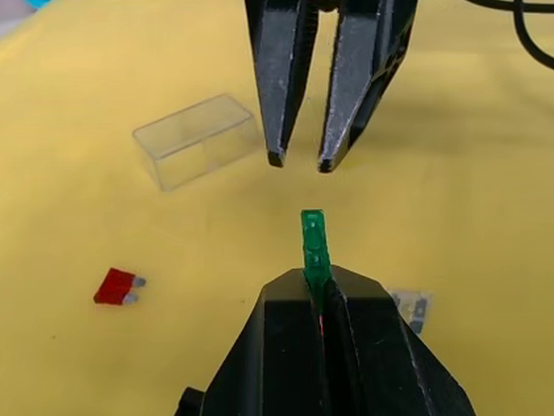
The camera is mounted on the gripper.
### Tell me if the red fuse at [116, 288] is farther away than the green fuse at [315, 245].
yes

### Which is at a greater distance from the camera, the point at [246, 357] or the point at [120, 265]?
the point at [120, 265]

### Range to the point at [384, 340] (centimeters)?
~6.9cm

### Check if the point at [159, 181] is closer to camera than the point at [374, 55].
no

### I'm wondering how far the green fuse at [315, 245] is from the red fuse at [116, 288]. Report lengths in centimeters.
~16.5cm

